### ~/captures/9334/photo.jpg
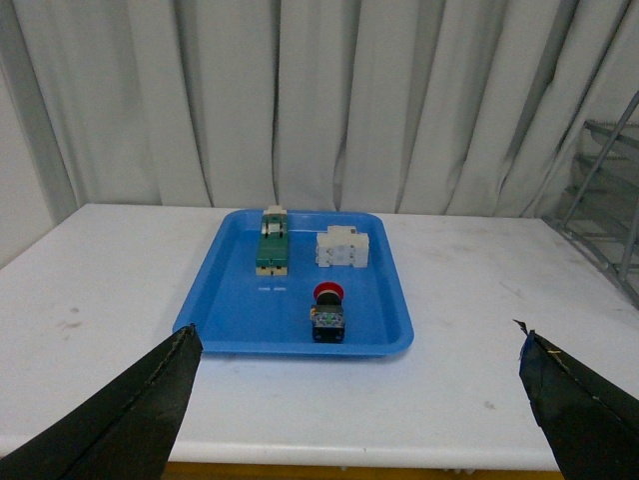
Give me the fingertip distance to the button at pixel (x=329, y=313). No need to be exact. 36 cm
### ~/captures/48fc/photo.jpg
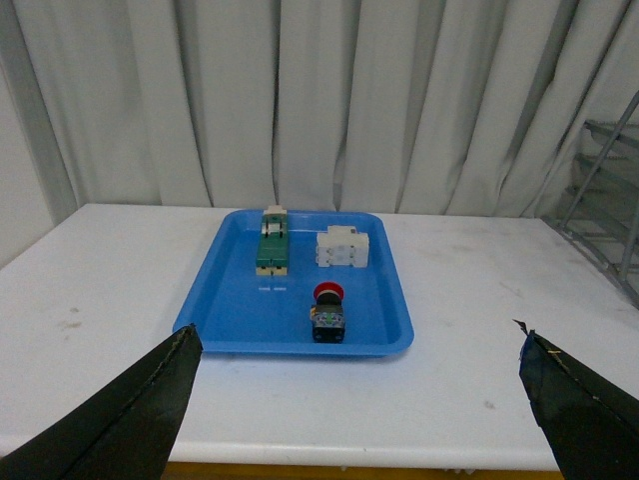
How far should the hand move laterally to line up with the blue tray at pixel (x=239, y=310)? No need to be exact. Left: 11 cm
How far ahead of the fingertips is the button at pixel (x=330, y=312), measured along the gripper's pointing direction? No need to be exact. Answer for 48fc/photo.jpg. 28 cm
